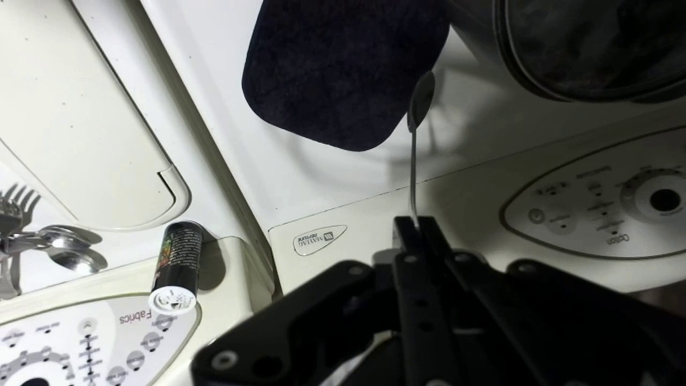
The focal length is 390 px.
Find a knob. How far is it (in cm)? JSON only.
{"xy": [654, 192], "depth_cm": 44.2}
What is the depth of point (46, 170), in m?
0.336
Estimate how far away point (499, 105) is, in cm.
42.0
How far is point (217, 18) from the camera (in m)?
0.296
